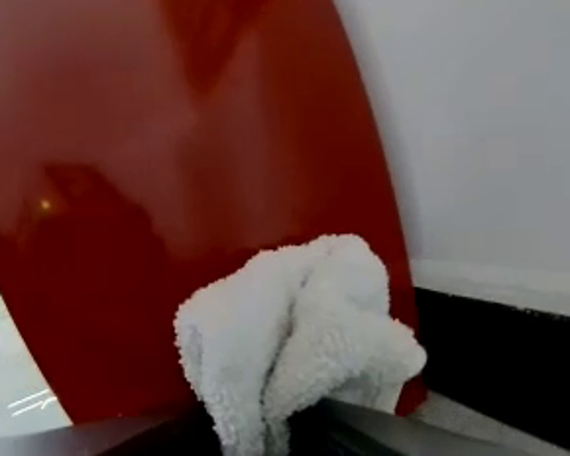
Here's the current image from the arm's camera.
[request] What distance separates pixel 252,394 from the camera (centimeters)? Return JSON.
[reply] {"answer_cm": 7.6}
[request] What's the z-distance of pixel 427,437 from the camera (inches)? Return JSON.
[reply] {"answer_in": 2.3}
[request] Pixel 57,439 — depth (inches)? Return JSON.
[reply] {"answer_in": 1.8}
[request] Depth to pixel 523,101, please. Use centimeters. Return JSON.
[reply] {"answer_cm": 12.1}
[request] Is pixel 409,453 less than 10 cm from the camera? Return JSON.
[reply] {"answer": true}
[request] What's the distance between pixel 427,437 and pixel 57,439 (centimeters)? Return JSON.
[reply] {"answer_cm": 8.7}
